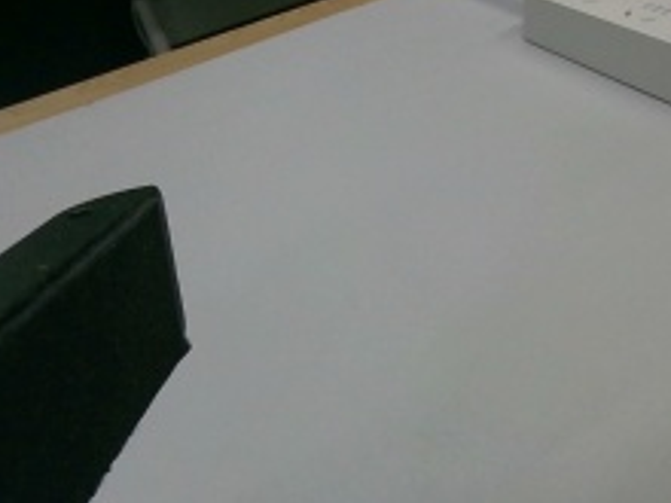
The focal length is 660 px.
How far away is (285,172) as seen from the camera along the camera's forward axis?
1.092 feet

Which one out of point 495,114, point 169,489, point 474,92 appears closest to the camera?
point 169,489

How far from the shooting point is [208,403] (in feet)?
0.744

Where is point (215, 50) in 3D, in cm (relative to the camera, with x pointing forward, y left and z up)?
(49.4, 8.4, 14.5)

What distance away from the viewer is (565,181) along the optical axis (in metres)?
0.276

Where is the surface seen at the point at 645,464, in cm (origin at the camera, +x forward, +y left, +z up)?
(16.9, -8.4, -5.8)

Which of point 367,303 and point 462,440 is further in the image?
point 367,303

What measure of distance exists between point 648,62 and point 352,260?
18.1 centimetres

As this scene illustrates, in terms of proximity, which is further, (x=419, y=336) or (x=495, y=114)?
(x=495, y=114)

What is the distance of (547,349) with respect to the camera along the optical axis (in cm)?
20.8

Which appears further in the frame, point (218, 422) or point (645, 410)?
point (218, 422)

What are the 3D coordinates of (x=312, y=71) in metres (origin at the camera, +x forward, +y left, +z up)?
(0.426, 0.013, 0.114)

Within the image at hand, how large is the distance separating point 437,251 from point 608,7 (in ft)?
0.609

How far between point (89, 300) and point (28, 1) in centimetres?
136.3

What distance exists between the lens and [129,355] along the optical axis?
8.4cm

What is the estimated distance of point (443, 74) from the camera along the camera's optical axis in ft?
1.256

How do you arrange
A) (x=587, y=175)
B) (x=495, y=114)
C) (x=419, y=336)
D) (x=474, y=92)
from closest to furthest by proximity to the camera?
(x=419, y=336) < (x=587, y=175) < (x=495, y=114) < (x=474, y=92)

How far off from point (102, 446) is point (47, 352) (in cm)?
1.5

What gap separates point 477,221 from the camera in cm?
26.8

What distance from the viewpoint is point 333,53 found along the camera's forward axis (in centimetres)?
44.4

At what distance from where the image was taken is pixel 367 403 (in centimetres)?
21.0

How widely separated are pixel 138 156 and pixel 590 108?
9.53 inches

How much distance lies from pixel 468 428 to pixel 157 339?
0.128m
